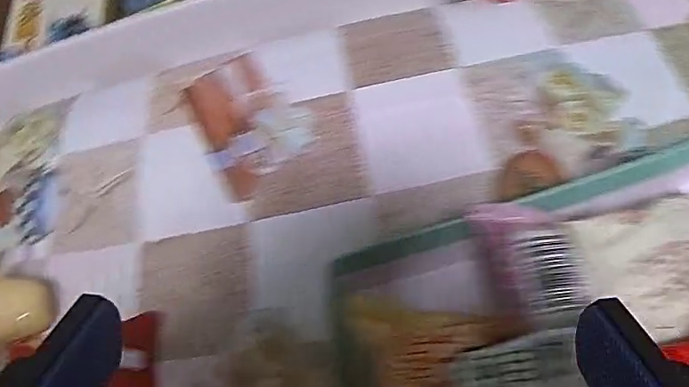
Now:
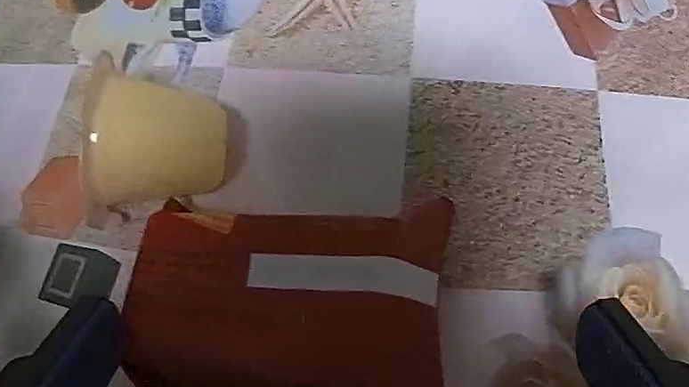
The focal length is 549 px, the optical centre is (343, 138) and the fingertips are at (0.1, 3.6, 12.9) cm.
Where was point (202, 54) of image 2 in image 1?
[36, 250]
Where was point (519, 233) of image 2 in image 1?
[199, 323]
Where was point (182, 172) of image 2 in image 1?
[27, 321]
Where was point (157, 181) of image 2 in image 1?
[15, 329]
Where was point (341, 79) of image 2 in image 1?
[104, 251]
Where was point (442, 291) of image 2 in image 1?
[157, 362]
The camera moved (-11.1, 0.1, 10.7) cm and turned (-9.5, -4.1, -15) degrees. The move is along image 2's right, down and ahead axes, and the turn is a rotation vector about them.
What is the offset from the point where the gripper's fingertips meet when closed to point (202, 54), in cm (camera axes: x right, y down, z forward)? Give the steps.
In image 1: (36, 250)
Lens distortion: too large to triangulate
Estimated depth ~ 18.0 cm
Right of the camera ~ -4.8 cm
Down from the camera ~ -2.8 cm
From the fingertips = (right, down, depth) - fingertips = (-4.8, -2.8, 18.0) - (0.1, 3.6, 12.9) = (-4.9, -6.4, 5.1) cm
Would closing now pinch that exact spot? no
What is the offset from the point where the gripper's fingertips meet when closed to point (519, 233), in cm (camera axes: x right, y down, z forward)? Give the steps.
In image 1: (199, 323)
Lens distortion: too large to triangulate
Estimated depth ~ 14.0 cm
Right of the camera ~ 4.7 cm
Down from the camera ~ 2.5 cm
From the fingertips = (right, down, depth) - fingertips = (4.7, 2.5, 14.0) - (0.1, 3.6, 12.9) = (4.6, -1.1, 1.1) cm
Would closing now pinch that exact spot? maybe
